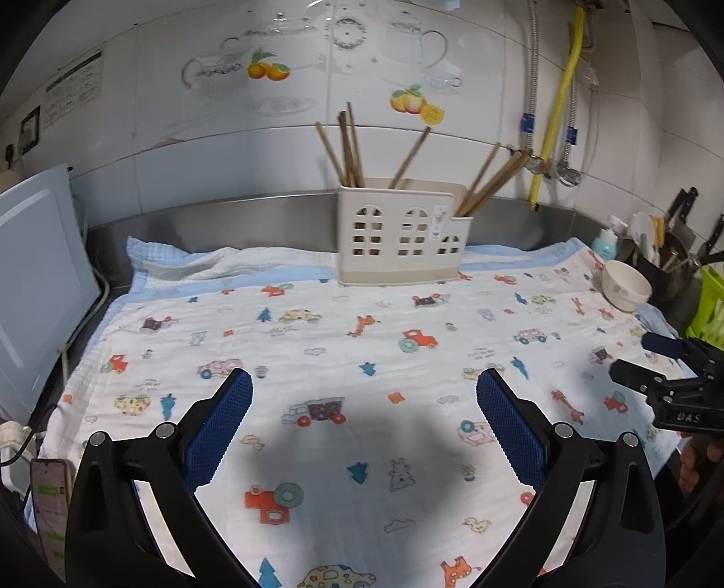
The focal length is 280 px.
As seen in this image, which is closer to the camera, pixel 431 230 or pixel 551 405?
pixel 551 405

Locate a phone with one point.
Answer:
(52,502)

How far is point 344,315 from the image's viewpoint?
1.109 ft

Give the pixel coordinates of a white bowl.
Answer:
(627, 285)

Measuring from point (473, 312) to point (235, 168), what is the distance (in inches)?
16.15

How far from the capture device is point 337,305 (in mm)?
355

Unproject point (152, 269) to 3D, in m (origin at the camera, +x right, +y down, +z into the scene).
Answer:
(-0.337, -0.037, 0.349)

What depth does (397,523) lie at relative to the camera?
0.474ft

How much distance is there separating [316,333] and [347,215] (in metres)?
0.149

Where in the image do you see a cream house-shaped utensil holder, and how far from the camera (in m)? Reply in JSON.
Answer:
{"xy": [401, 240], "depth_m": 0.367}

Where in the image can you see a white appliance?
(32, 281)

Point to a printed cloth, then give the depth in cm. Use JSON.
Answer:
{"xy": [344, 344], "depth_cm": 29.7}

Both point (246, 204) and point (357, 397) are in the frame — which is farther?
point (246, 204)

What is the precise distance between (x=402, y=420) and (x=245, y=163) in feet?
1.325

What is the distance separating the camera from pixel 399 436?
0.686 ft

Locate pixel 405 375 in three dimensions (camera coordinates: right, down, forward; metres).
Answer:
(0.040, 0.081, 0.265)

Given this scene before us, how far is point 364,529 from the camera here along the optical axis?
140 millimetres

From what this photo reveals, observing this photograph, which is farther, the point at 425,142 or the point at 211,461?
the point at 425,142

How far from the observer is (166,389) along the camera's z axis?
0.217m

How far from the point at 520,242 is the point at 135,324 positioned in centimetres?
73.9

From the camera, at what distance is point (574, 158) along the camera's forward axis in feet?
1.605

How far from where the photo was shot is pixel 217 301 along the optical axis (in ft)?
1.135
